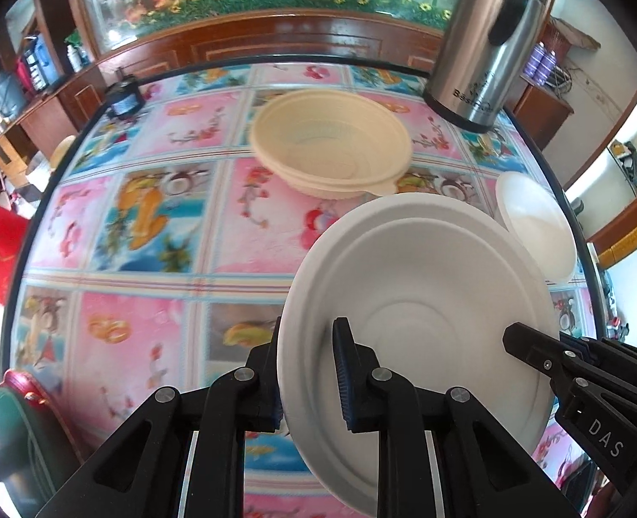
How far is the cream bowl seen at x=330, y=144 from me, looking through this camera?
That's 25.9 centimetres.
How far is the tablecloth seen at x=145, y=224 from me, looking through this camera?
That's 20.7 centimetres.
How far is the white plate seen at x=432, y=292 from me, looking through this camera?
That's 14.9 centimetres.
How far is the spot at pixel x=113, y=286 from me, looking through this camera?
That's 17.9 centimetres.
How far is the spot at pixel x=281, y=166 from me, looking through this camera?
That's 17.7 centimetres.
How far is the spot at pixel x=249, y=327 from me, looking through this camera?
That's 17.6 centimetres.
